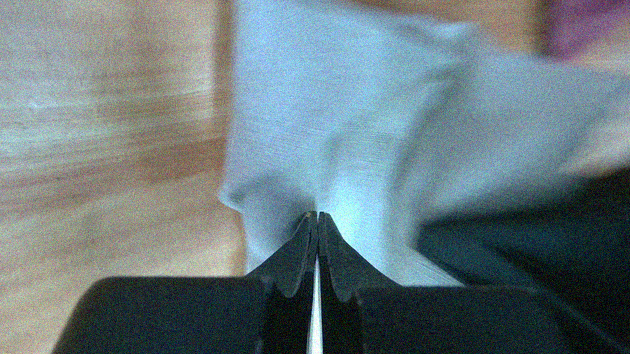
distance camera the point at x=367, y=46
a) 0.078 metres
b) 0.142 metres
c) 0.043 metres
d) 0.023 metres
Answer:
b
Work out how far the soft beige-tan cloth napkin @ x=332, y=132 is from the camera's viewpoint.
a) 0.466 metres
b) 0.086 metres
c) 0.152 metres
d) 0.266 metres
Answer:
c
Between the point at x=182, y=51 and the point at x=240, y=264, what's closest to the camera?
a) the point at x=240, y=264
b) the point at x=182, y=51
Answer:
b
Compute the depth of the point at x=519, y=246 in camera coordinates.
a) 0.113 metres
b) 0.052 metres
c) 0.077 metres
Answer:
a
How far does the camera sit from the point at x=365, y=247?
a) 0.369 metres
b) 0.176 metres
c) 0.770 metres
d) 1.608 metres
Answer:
b
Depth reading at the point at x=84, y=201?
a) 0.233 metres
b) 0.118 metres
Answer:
b
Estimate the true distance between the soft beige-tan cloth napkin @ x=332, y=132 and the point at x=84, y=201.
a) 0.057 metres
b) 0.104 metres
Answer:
b
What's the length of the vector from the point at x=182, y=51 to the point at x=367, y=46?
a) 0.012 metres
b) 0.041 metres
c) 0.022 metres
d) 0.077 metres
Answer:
d
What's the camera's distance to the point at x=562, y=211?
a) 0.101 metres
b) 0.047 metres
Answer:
a
